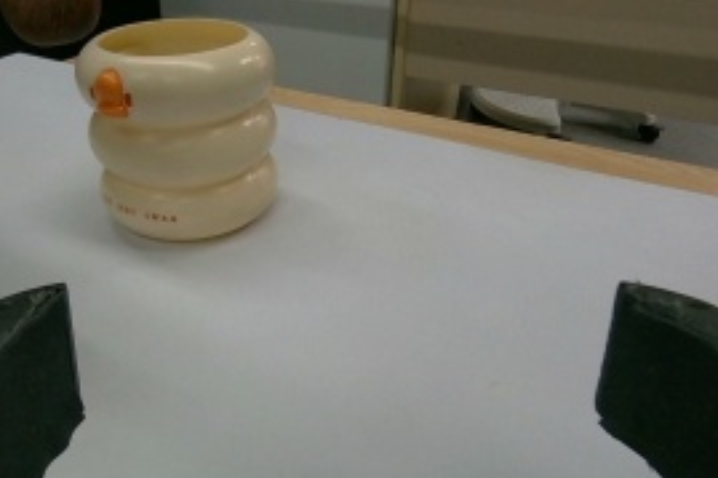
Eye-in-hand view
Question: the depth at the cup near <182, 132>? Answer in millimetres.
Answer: 285

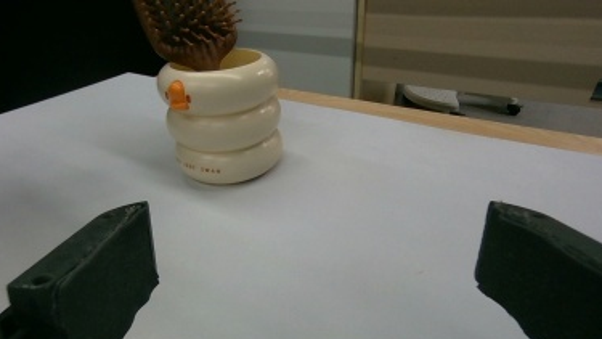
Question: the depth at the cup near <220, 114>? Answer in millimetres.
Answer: 274

